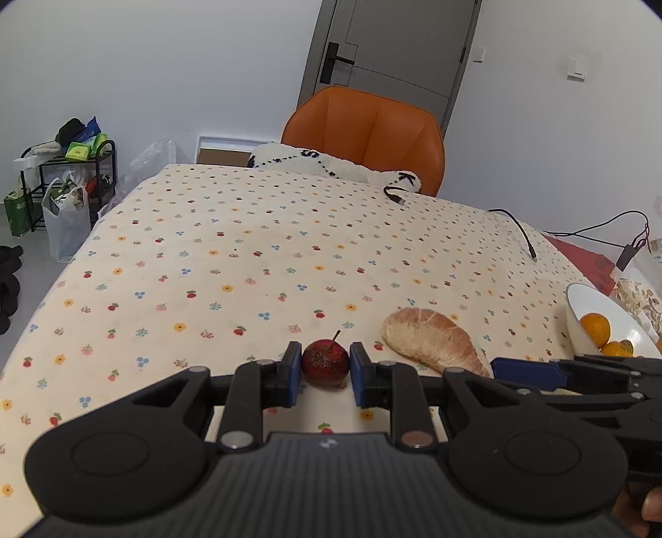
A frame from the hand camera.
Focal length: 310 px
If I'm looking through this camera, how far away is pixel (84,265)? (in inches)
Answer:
Approximately 7.3 in
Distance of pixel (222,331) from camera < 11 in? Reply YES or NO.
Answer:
YES
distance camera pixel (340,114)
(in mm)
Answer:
Approximately 835 mm
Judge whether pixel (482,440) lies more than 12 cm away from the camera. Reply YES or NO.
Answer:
NO
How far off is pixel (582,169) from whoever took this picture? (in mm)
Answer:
Approximately 775 mm
